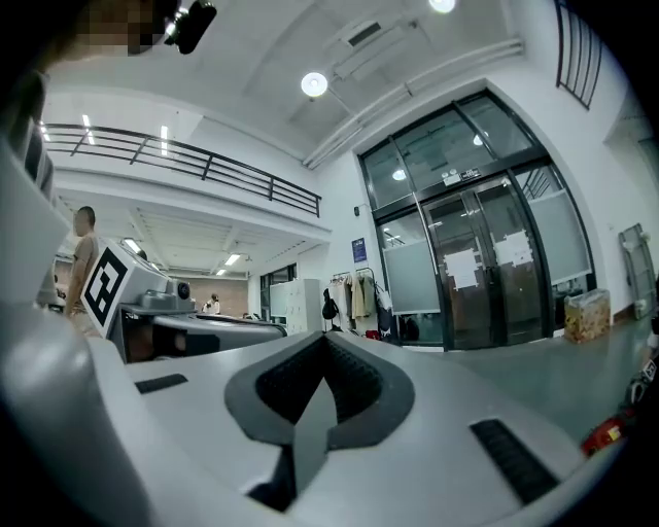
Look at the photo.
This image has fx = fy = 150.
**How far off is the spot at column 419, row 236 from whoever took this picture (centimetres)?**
The depth is 251.2 cm.

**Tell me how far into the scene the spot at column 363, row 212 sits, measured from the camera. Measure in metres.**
The spot at column 363, row 212 sits about 2.996 m away.

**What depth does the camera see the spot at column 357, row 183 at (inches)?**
Maybe 124.9 in.

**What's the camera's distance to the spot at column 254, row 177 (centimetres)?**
It's 269.0 cm away.

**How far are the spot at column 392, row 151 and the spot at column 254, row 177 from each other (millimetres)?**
3047 mm or so.

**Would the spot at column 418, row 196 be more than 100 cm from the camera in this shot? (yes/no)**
yes

